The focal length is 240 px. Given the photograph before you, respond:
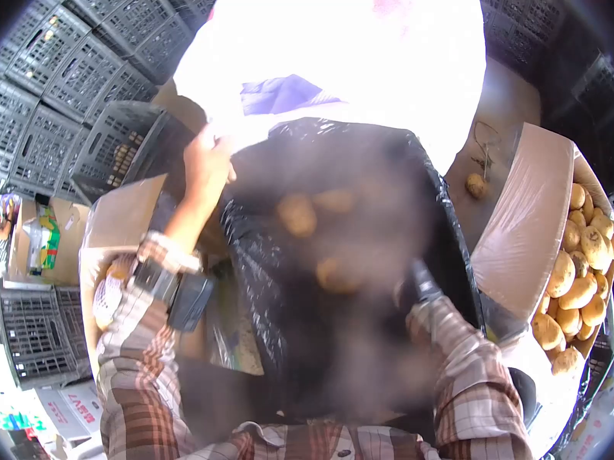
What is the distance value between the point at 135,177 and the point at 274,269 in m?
0.431

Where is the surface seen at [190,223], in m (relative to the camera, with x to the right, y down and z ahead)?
(-0.136, -0.009, 0.251)

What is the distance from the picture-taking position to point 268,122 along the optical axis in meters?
0.386

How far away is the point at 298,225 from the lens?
540mm

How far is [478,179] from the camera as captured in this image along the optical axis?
53.7cm

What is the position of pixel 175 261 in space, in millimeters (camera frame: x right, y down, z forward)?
(-146, 34, 233)

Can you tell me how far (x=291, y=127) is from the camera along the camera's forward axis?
0.381 meters

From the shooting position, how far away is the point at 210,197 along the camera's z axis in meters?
0.272

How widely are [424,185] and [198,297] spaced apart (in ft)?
1.158

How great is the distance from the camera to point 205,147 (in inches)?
10.22

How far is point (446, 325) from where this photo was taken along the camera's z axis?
249 millimetres

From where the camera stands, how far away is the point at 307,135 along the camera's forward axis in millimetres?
412

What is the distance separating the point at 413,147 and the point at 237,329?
0.559 meters

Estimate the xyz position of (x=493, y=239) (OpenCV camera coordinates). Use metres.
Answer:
(0.318, 0.010, 0.309)

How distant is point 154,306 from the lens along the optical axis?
205 mm

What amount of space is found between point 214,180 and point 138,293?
16.2 centimetres
